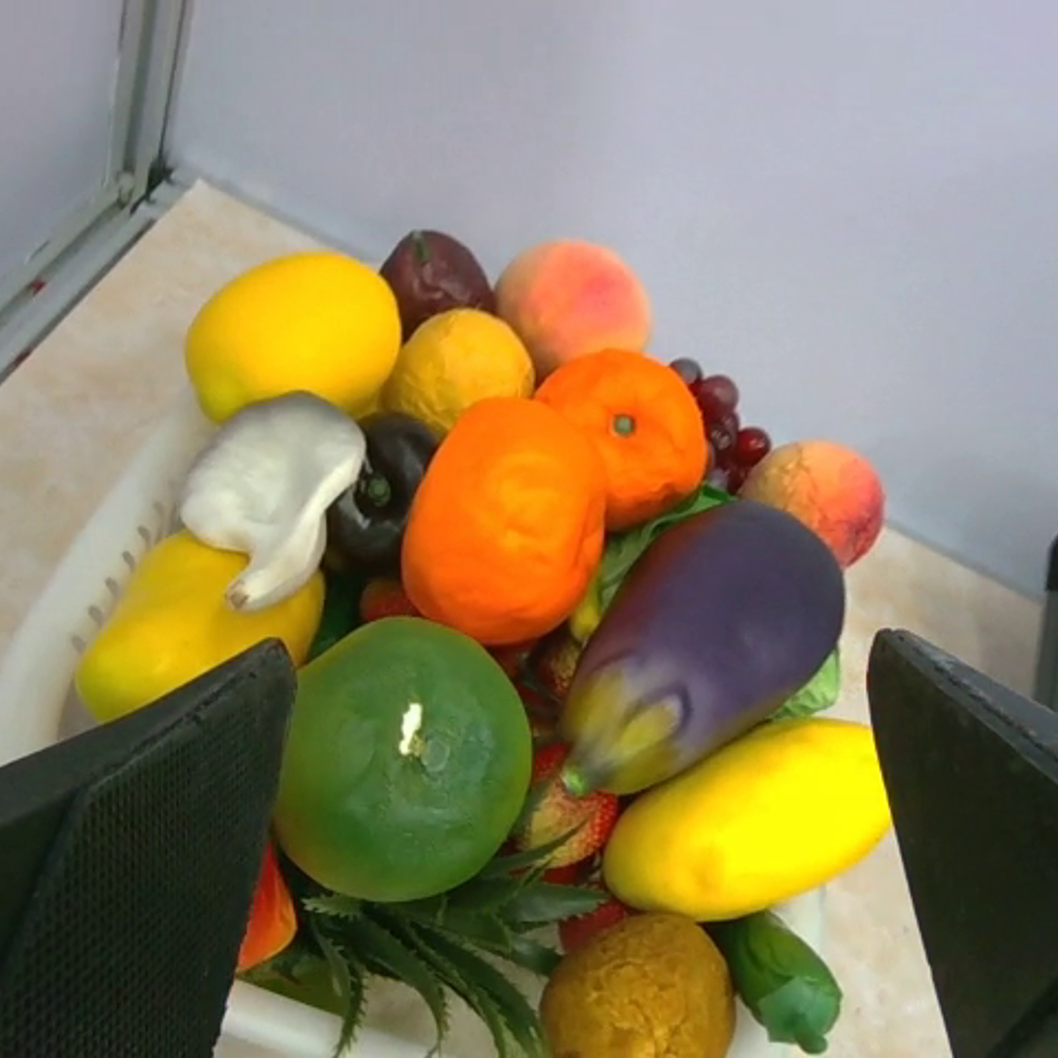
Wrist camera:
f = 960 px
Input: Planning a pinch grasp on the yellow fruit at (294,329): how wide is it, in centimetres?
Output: Close to 7.7 centimetres.
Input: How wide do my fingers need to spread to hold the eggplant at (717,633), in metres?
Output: Maybe 0.061 metres.
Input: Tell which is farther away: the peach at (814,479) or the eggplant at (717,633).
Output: I'd go with the peach.
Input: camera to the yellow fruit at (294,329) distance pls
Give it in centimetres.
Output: It's about 33.1 centimetres away.
